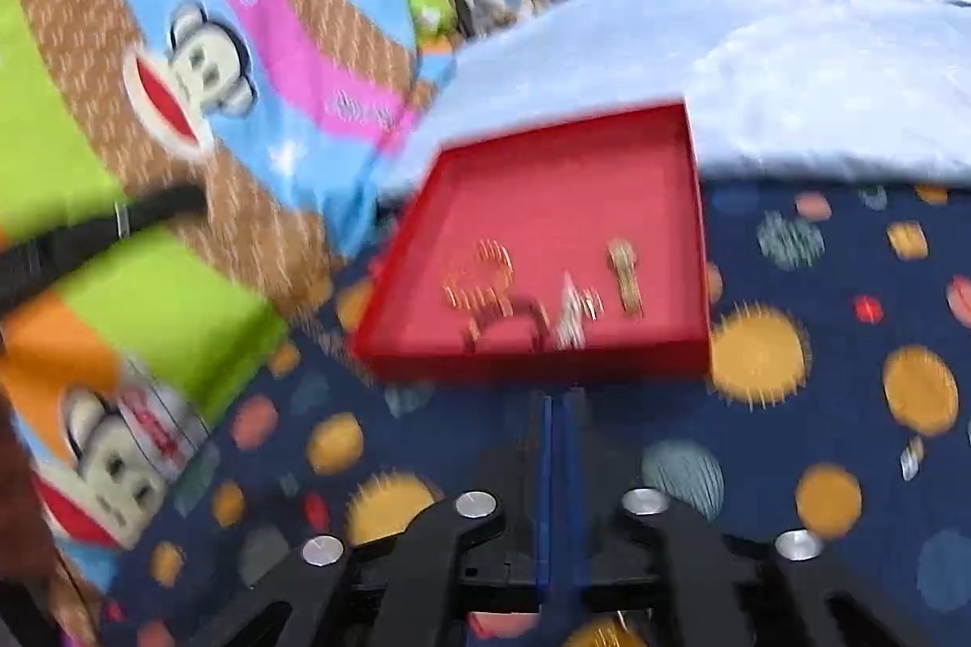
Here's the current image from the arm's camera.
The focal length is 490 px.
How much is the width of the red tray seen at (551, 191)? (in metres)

0.248 m

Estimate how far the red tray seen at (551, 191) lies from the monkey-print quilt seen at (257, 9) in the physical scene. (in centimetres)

55.0 cm

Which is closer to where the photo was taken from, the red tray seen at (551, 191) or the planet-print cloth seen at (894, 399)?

the planet-print cloth

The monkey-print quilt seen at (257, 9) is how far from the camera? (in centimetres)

53.5 cm

